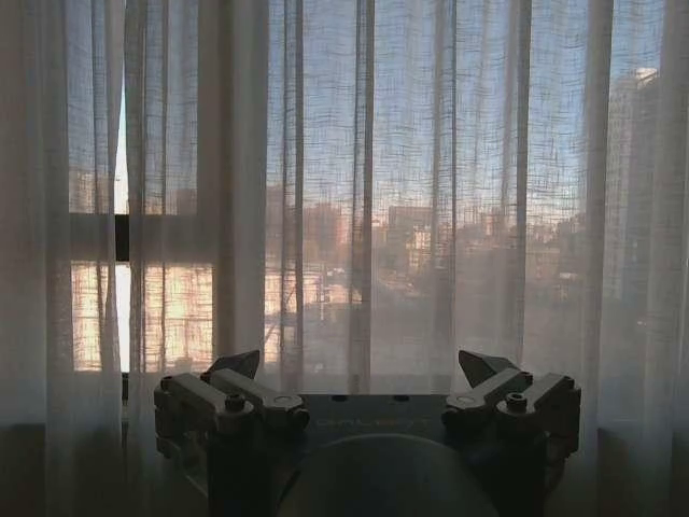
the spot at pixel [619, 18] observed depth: 82 cm
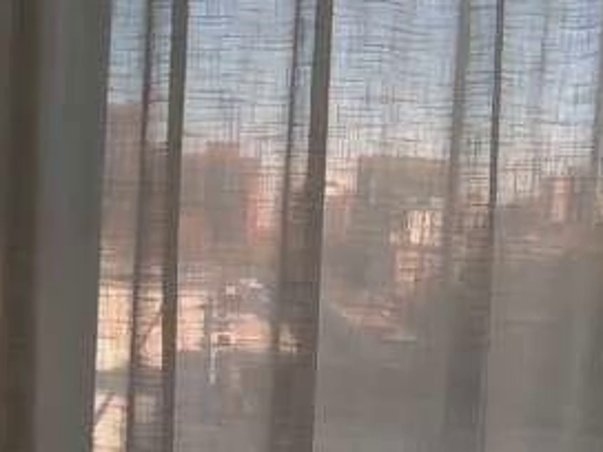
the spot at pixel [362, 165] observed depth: 83 cm
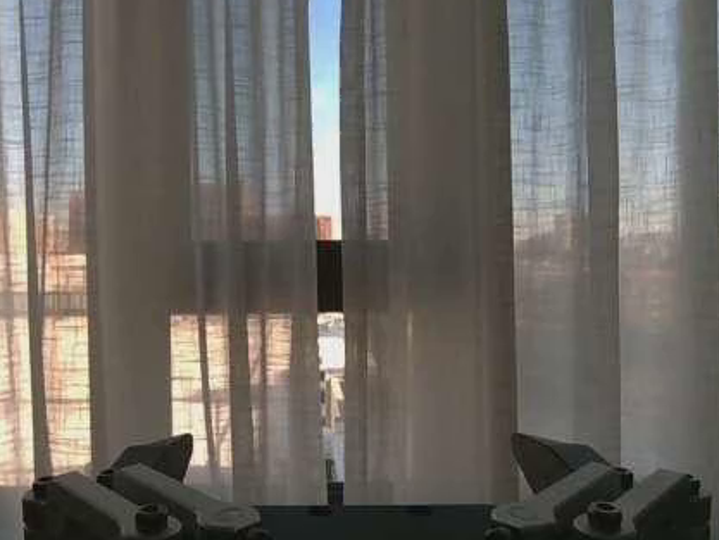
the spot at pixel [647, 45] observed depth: 95 cm
